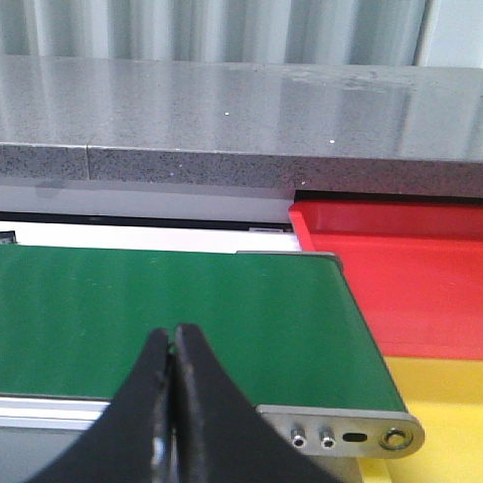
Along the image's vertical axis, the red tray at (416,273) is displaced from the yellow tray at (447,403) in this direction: up.
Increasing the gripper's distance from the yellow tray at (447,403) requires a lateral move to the left.
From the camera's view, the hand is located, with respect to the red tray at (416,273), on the left.
